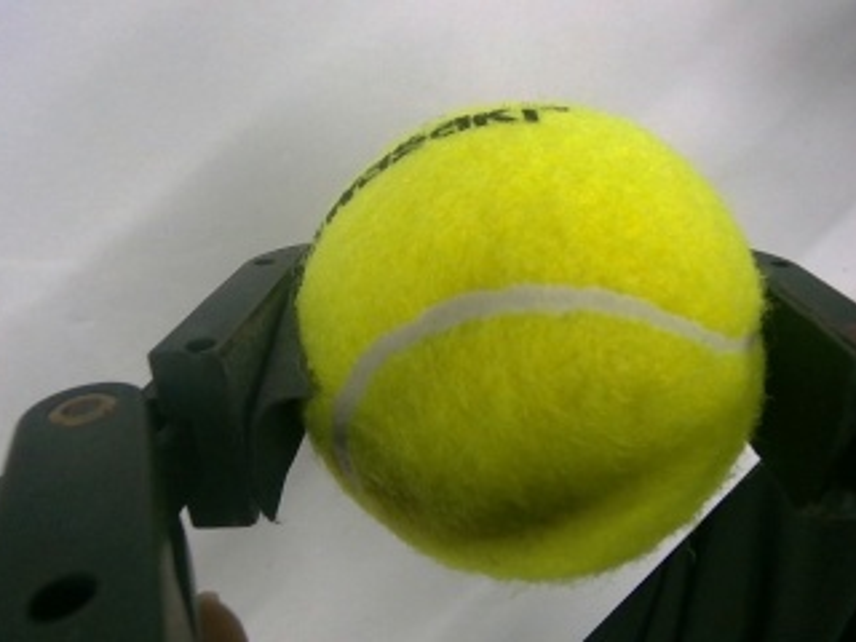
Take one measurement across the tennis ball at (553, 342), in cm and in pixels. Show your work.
Actual size ≈ 5.3 cm
Edges: (303, 342), (758, 342)
Size in the image = 758 - 303 = 455 px
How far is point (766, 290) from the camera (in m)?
0.075
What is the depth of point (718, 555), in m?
0.232
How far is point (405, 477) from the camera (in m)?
0.062
